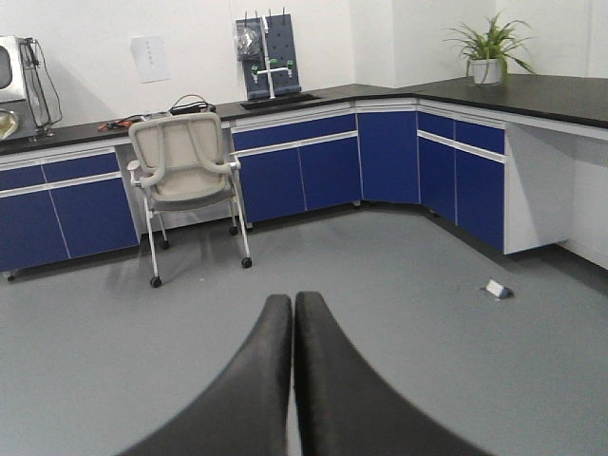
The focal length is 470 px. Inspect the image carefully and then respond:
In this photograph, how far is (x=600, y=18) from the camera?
2.090m

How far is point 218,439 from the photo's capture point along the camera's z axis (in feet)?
0.198

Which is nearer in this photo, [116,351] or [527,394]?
[527,394]

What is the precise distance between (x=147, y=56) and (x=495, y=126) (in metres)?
2.198

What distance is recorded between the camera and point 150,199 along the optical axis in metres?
2.380

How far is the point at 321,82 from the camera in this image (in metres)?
3.414

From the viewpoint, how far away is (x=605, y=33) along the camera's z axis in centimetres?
208.3

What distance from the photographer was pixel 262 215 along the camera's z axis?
2885mm

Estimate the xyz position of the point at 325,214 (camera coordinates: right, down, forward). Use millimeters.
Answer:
(208, 45, 3019)

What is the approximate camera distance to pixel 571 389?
4.567ft

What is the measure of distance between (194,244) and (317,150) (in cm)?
93.6

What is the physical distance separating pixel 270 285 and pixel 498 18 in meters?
2.006

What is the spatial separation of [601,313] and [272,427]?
2020mm

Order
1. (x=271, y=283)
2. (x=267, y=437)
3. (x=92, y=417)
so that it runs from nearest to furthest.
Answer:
(x=267, y=437)
(x=92, y=417)
(x=271, y=283)

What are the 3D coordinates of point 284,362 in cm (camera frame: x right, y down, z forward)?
(-0.2, 2.8, 8.5)

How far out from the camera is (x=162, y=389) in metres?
1.622

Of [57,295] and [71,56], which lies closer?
[57,295]

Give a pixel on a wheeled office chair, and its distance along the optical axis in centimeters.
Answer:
(185, 161), 226.6 centimeters
